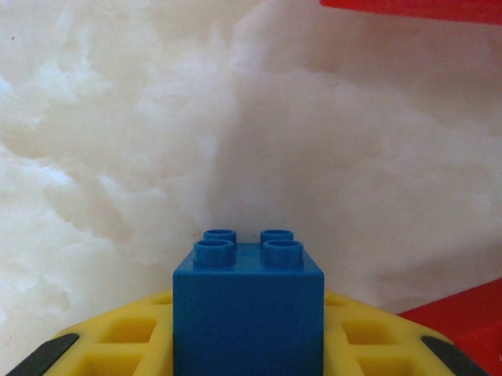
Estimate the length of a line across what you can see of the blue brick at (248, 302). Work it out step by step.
Real size ≈ 3.1 cm
Opposite edges: (173, 302), (323, 302)
Apparent size = 323 − 173 = 150 px
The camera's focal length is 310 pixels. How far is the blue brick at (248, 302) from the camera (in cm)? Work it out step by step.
Depth = focal length × real size ÷ apparent size = 310 × 3.1 ÷ 150 = 6.4 cm
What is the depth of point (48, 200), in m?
0.10
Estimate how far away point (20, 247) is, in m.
0.10
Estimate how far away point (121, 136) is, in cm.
9.4
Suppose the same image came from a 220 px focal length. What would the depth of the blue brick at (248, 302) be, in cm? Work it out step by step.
Depth = focal length × real size ÷ apparent size = 220 × 3.1 ÷ 150 = 4.5 cm
